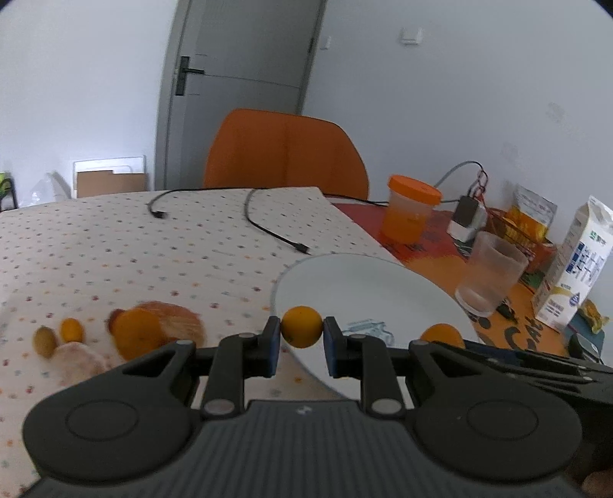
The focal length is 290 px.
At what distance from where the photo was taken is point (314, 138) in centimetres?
80.7

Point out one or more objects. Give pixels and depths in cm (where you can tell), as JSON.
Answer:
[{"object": "clear plastic cup", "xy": [489, 279]}, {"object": "milk carton", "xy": [575, 264]}, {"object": "small kumquat", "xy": [72, 330], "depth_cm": 17.5}, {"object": "orange chair", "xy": [283, 153], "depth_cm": 78.7}, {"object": "black cable", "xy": [276, 235]}, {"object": "orange-lidded jar", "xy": [410, 214], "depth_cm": 48.2}]

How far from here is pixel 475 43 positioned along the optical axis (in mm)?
639

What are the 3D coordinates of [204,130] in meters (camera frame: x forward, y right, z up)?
(1.513, -0.600, 0.750)

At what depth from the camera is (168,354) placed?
0.084 m

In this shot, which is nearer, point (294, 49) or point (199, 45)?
point (199, 45)

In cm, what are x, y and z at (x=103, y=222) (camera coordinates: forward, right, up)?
(35.7, -31.0, 5.1)

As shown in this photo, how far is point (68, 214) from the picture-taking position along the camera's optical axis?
1.161 ft

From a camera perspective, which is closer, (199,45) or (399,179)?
(399,179)

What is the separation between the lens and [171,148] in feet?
4.839

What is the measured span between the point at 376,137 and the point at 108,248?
1167 millimetres

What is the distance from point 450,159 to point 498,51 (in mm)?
452

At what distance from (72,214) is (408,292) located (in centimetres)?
52.9

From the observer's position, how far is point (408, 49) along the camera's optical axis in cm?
90.3

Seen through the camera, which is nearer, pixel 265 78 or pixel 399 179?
pixel 399 179

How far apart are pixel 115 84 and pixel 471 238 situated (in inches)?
70.81

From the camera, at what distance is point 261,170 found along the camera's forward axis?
74.9 centimetres

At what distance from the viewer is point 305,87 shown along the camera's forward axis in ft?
5.343
